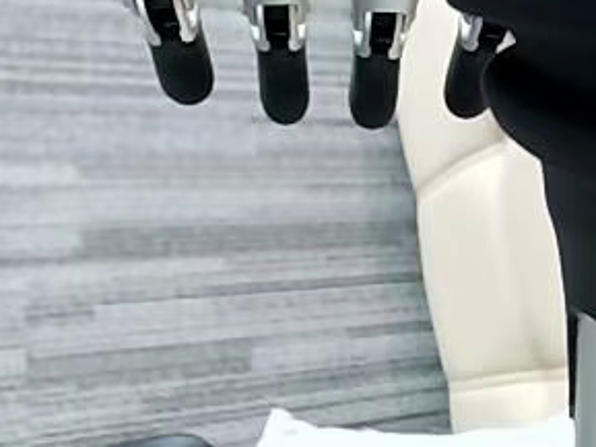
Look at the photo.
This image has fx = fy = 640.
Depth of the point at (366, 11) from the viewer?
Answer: 6.7 inches
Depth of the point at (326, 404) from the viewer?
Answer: 25.0 inches
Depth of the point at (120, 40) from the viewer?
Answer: 27.1 inches
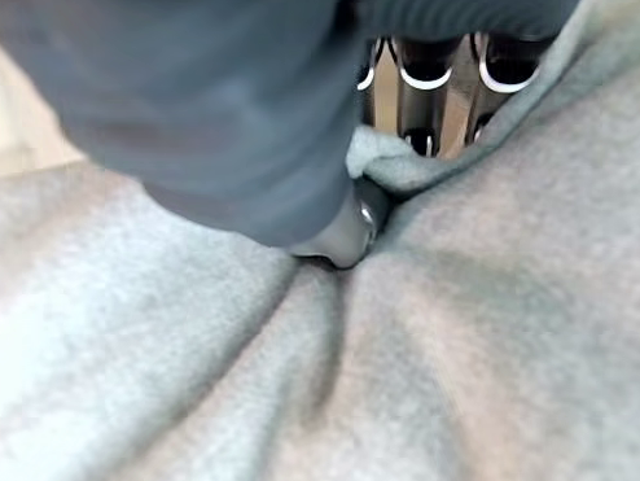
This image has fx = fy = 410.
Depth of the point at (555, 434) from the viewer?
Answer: 2.4 inches
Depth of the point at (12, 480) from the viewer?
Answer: 3.0 inches
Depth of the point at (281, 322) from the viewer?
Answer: 3.1 inches
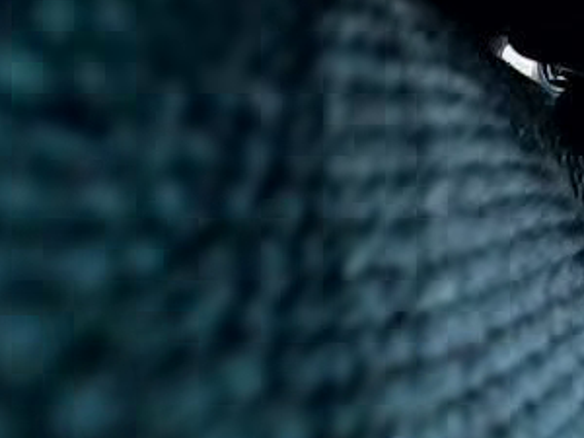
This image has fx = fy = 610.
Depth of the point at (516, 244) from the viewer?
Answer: 4.0 inches
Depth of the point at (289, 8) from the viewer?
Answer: 3.5 inches
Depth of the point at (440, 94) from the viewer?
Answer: 4.3 inches
